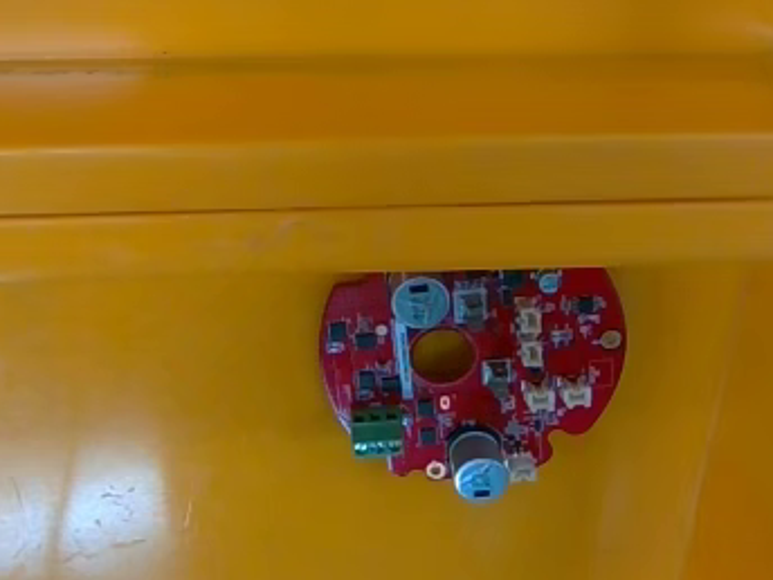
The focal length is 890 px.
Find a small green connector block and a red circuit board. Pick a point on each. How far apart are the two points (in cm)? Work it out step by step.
Small green connector block: at (369, 432), depth ≈ 26.8 cm
Red circuit board: at (576, 351), depth ≈ 26.3 cm
Difference across the image ≈ 6.6 cm
Depth difference = 26.8 − 26.3 = 0.5 cm
Distance = √(difference across the image² + depth difference²) = √(6.6² + 0.5²) = 6.6 cm
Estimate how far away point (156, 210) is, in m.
0.186
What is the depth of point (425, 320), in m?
0.250
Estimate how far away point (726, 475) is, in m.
0.288
